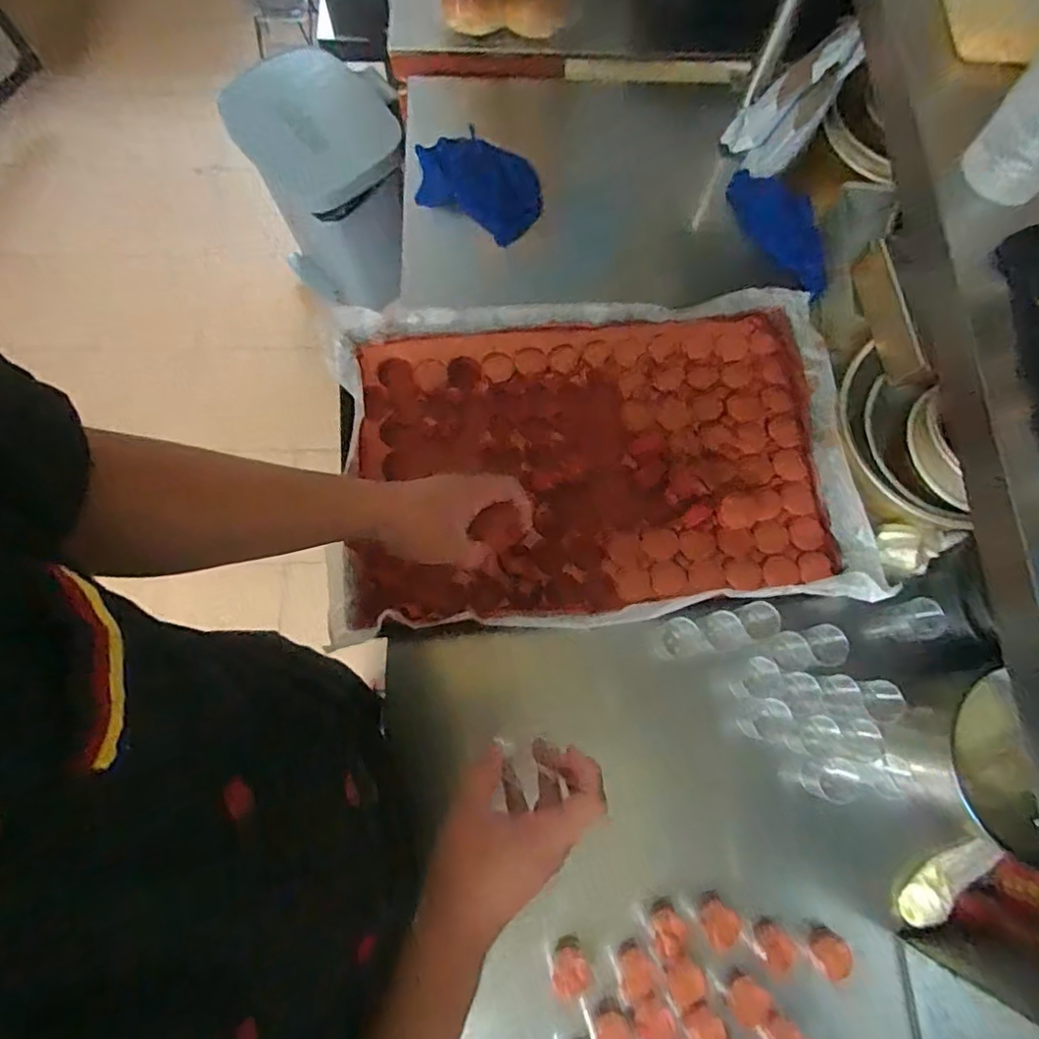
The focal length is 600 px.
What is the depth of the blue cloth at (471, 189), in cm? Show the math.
Edges: (415, 148), (542, 212)
Physical size ≈ 20.8 cm
Size in the image = √((542 - 415)² + (212 - 148)²) = 142 px
Depth = focal length × physical size / size in the image = 600 × 20.8 / 142 = 87.9 cm
